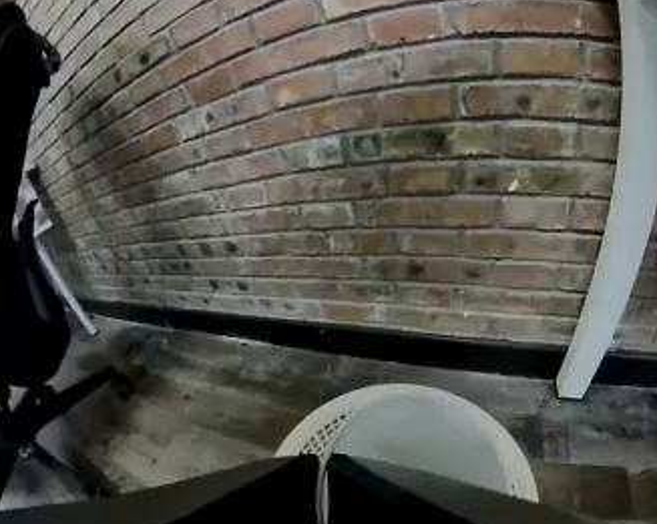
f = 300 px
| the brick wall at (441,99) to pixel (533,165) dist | 17.0 centimeters. |
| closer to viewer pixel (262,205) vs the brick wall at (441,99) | The brick wall at (441,99). |
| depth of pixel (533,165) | 41.2 centimeters. |
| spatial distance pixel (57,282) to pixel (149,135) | 89.5 centimeters. |
